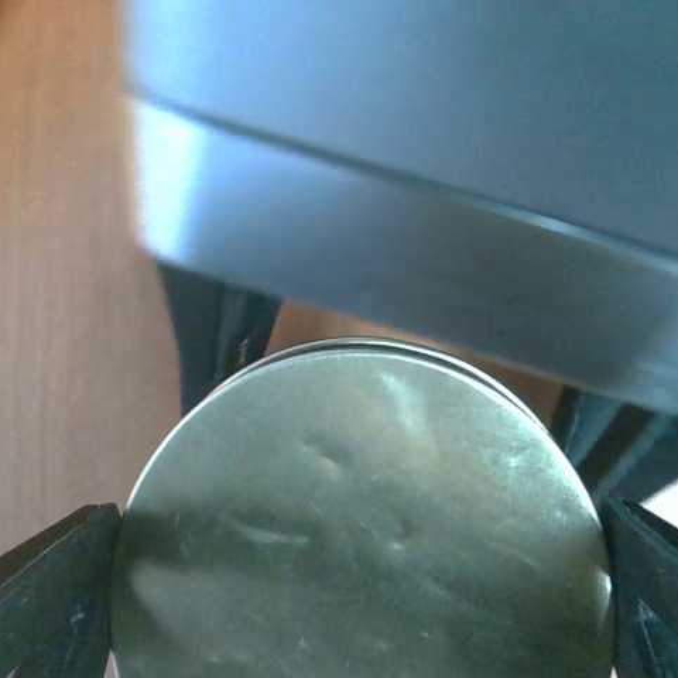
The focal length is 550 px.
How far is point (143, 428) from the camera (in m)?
0.156
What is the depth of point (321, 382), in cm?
9.1
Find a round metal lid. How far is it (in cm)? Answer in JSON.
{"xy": [358, 512], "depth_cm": 8.9}
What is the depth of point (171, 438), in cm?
9.2
